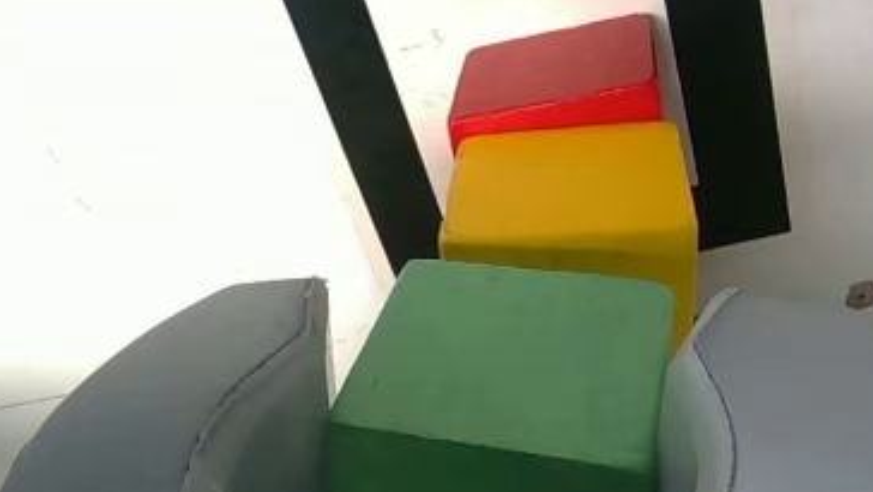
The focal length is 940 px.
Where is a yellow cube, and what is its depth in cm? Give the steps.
Position in the image: (595, 200)
Edge pixels: (442, 235), (696, 235)
Size in the image = 696 - 442 = 254 px
Real size ≈ 3.9 cm
Distance = focal length * real size / size in the image = 940 * 3.9 / 254 = 14.4 cm
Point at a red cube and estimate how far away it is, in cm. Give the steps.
Position in the image: (583, 75)
Edge pixels: (456, 93), (656, 66)
Size in the image = sqrt((656 - 456)^2 + (93 - 66)^2) = 202 px
Real size ≈ 3.9 cm
Distance = focal length * real size / size in the image = 940 * 3.9 / 202 = 18.1 cm
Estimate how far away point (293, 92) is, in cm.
22.8
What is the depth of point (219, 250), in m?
0.262
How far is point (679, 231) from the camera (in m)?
0.140
